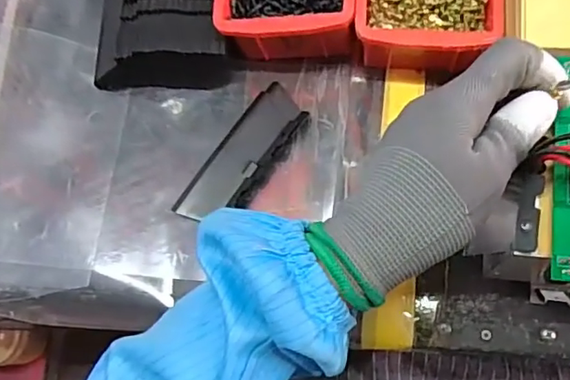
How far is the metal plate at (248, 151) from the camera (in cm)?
39.1
